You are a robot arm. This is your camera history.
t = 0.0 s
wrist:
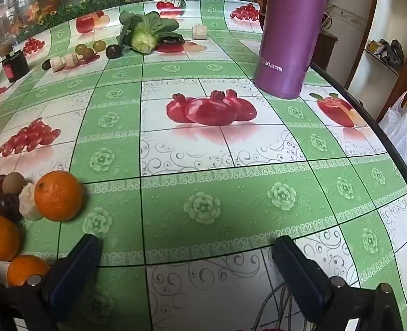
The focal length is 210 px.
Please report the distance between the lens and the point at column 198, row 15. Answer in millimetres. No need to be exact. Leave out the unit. 400
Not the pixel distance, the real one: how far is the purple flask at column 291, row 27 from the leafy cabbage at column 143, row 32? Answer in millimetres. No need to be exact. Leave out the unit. 231
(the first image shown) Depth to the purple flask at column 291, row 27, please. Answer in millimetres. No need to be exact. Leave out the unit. 159
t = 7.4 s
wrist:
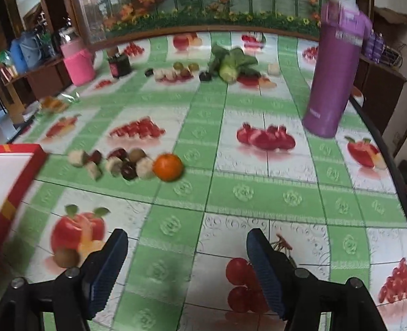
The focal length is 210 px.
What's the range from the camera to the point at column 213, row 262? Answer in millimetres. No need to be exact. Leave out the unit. 170
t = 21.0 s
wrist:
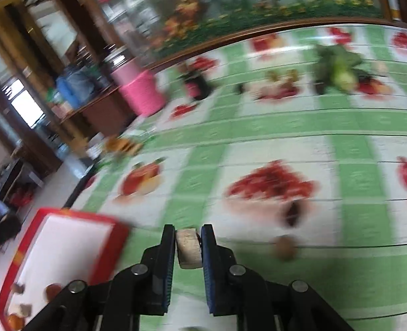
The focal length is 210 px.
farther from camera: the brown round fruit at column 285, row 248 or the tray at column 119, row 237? tray
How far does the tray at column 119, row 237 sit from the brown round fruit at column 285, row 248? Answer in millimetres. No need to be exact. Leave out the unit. 183
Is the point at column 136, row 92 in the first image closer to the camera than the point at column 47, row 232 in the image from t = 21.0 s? yes
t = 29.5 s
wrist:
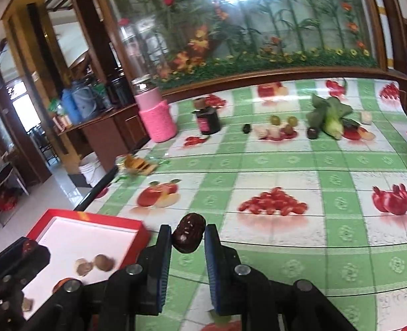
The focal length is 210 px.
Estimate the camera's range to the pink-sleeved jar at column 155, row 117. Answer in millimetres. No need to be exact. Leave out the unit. 510
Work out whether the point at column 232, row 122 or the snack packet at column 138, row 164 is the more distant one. point at column 232, row 122
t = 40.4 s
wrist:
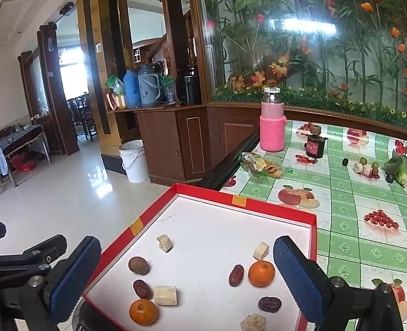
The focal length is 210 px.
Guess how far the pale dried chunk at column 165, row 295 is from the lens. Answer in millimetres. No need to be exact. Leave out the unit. 186
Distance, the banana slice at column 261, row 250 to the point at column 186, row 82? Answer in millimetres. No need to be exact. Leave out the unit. 1435
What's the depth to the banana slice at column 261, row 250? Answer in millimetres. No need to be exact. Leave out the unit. 243
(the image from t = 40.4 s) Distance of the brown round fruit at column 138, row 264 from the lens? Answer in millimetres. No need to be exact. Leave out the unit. 227
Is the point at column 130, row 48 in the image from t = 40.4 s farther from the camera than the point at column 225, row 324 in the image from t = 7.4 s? yes
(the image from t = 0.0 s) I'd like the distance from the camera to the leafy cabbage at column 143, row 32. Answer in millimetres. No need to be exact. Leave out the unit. 273
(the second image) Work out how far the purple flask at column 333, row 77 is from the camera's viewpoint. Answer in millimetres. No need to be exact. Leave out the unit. 217
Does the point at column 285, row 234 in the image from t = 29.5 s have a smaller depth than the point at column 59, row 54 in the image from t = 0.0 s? yes
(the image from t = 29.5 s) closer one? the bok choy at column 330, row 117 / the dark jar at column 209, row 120 bok choy
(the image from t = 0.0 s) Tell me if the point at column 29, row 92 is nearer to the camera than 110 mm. no
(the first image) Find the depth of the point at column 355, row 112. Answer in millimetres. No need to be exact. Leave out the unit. 230
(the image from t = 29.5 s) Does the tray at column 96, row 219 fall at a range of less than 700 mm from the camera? yes
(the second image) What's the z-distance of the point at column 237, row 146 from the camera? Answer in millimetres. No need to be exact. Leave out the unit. 274
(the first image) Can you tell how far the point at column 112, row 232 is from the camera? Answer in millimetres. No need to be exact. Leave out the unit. 107
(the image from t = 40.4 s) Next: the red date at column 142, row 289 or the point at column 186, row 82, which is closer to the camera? red date at column 142, row 289
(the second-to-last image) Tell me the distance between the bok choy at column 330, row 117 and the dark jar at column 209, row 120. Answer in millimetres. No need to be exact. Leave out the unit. 281
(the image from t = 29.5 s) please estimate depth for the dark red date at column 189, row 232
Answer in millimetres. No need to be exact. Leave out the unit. 117
